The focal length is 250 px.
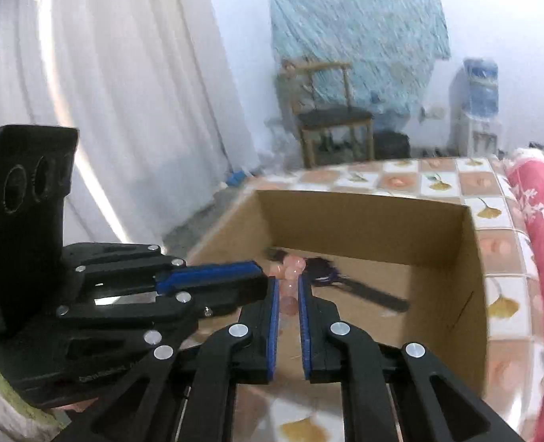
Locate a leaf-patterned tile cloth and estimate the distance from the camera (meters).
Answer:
[487,206], 0.316 meters

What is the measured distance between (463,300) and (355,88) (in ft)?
5.809

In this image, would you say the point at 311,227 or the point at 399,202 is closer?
the point at 399,202

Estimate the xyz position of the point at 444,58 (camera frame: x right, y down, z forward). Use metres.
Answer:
(1.124, -1.097, 1.049)

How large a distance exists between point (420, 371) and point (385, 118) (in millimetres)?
1802

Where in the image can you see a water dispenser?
[476,99]

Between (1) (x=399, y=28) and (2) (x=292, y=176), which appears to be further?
(1) (x=399, y=28)

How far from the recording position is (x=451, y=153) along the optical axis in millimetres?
1398

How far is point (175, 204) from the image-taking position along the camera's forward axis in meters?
1.457

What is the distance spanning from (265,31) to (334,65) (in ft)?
2.377

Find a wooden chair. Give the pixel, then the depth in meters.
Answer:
(328, 115), 1.270 meters

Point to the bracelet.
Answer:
(293, 266)

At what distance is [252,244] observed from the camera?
1.201ft

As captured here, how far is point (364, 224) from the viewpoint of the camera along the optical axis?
1.008 ft

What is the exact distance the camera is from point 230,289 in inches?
4.59

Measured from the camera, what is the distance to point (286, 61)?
4.897 feet

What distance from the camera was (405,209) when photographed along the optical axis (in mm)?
263

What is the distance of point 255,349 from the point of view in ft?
0.239

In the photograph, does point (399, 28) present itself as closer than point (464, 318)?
No

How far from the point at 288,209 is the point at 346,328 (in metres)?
0.285

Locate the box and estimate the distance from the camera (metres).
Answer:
(368,218), 0.298 metres

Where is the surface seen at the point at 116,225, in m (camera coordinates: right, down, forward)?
(-0.843, 0.024, 1.131)
